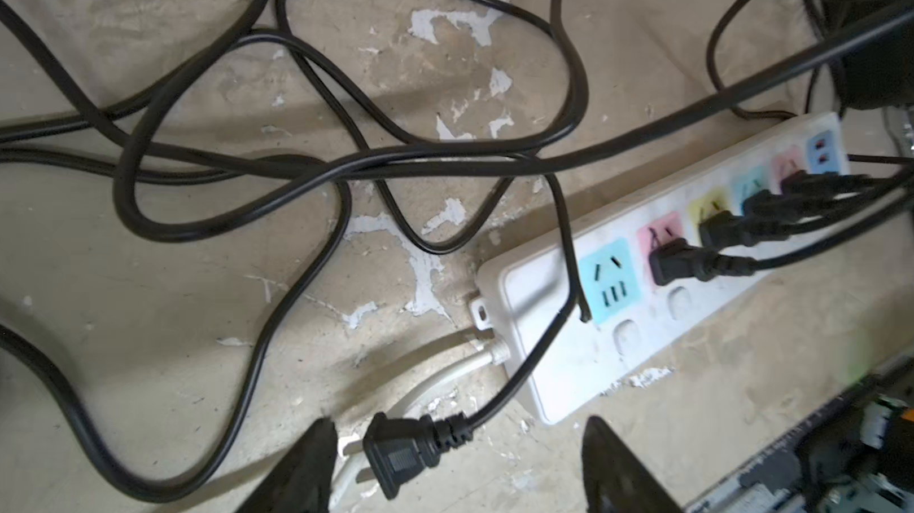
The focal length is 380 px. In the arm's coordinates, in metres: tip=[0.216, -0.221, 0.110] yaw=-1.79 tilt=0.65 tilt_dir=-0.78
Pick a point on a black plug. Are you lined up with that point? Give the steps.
Black plug: pixel (406, 446)
Spot straight below the gripper: (389, 351)
Error right in the image ≈ -0.001 m
Error up in the image ≈ -0.026 m
Image right, in the arm's axes = (cos(yaw), sin(yaw)) = (cos(-1.79), sin(-1.79)) = (-0.217, -0.976)
Image up, in the arm's axes = (-sin(yaw), cos(yaw)) = (0.976, -0.217)
Move = error right × image right + error up × image up = -0.001 × (-0.217, -0.976) + (-0.026) × (0.976, -0.217) = (-0.025, 0.007) m
Target = tip + move = (0.216, -0.221) + (-0.025, 0.007) = (0.191, -0.214) m
Length of the move = √((-0.025)² + 0.007²) = 0.026 m
Lined up (within 0.02 m)? 0.026 ≥ 0.02, so no
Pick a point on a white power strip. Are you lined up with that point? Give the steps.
White power strip: pixel (643, 316)
Spot straight below the gripper: (389, 351)
Error right in the image ≈ 0.133 m
Error up in the image ≈ 0.012 m
Image right, in the arm's axes = (cos(yaw), sin(yaw)) = (cos(-1.79), sin(-1.79)) = (-0.217, -0.976)
Image up, in the arm's axes = (-sin(yaw), cos(yaw)) = (0.976, -0.217)
Move = error right × image right + error up × image up = 0.133 × (-0.217, -0.976) + 0.012 × (0.976, -0.217) = (-0.017, -0.132) m
Target = tip + move = (0.216, -0.221) + (-0.017, -0.132) = (0.199, -0.353) m
Length of the move = √((-0.017)² + (-0.132)²) = 0.133 m
Lined up (within 0.02 m)? 0.133 ≥ 0.02, so no
